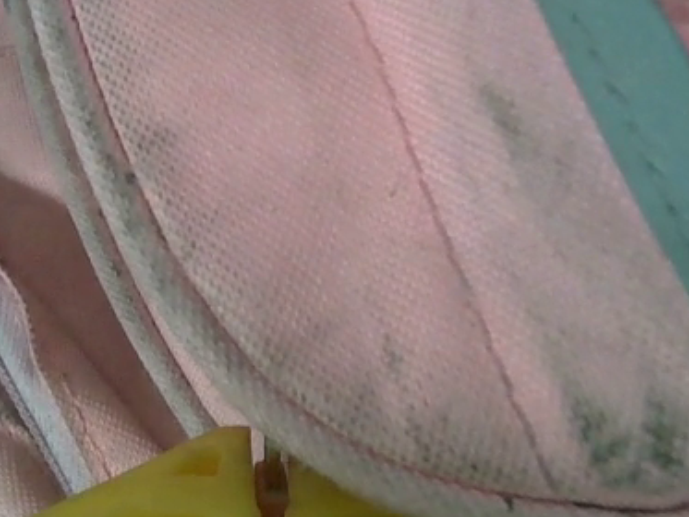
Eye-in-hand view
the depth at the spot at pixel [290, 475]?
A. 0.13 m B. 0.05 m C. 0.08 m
C
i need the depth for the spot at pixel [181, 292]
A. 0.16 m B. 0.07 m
B
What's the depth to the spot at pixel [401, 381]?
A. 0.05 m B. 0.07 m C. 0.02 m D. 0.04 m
B
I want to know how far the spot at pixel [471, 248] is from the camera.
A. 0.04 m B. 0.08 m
B
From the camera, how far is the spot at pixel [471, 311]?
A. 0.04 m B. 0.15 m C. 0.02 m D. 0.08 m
D
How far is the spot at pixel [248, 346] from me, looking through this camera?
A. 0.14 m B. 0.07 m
B
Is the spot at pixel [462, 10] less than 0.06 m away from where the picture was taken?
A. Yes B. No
B
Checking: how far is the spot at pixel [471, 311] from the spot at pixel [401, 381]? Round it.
0.01 m.
